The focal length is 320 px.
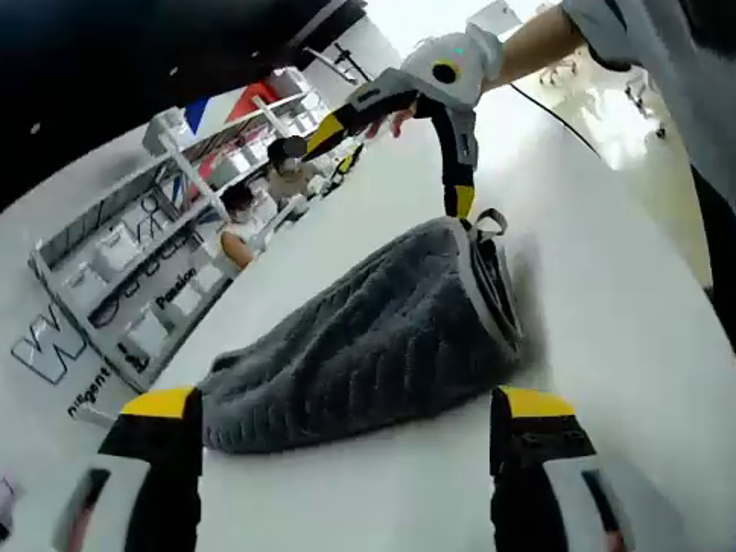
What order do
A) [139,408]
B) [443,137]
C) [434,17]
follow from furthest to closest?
1. [434,17]
2. [443,137]
3. [139,408]

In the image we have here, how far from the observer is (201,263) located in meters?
2.401

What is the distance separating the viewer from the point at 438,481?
0.132 m

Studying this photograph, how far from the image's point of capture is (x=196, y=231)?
2.805 metres

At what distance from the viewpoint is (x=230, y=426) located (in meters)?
0.236

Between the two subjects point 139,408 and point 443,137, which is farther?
point 443,137

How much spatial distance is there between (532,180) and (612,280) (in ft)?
0.553

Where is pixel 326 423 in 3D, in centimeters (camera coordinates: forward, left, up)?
(18.3, 2.5, -9.2)

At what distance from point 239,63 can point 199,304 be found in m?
3.445

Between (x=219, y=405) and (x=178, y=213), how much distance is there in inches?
120.39

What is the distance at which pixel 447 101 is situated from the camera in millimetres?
257

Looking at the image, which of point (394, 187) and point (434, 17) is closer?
point (394, 187)

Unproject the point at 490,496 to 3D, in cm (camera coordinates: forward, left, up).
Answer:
(10.9, -5.3, -9.8)

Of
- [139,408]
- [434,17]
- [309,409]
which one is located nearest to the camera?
[139,408]

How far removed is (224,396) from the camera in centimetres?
27.2

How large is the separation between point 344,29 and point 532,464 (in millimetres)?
6661

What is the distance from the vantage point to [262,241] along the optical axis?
1293mm

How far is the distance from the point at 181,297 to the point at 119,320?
66.5 centimetres

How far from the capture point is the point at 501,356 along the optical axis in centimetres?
14.1

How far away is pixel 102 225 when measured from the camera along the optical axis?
79.81 inches

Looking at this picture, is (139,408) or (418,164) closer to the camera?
(139,408)

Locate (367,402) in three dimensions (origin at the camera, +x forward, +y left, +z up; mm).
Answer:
(166, 0, -69)

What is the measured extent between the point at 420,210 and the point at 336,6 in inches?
228.27
